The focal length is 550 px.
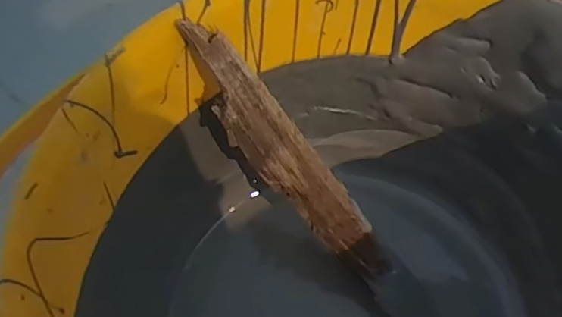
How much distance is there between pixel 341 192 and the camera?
8.20 inches

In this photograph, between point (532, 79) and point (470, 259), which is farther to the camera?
point (470, 259)

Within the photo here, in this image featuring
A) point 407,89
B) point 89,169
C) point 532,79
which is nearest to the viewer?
point 89,169

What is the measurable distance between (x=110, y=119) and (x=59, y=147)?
0.024 metres

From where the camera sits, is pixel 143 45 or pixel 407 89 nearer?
pixel 143 45

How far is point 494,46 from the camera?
0.190 metres

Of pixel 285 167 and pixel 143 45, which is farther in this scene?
pixel 285 167

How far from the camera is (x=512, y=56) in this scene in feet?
0.621

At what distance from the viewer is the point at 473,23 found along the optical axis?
188 millimetres

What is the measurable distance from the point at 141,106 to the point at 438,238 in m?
0.156

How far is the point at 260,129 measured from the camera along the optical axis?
183mm

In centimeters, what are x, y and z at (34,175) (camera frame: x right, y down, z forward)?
(-6.3, 0.4, 14.0)

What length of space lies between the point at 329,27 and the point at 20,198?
121 millimetres

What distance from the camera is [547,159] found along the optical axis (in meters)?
0.203

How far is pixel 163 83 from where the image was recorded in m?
0.184

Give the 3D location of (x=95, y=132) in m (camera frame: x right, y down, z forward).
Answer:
(-0.055, -0.008, 0.164)

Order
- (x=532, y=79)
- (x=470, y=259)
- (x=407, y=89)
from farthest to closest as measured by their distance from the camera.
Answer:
(x=470, y=259) > (x=407, y=89) > (x=532, y=79)

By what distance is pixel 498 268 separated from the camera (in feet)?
0.816

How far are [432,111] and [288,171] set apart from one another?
7.4 cm

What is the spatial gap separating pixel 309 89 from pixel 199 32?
73 mm

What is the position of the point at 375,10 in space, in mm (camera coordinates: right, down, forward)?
(33, -52, 194)

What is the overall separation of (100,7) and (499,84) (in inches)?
13.09

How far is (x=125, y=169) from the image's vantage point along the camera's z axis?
18.6cm
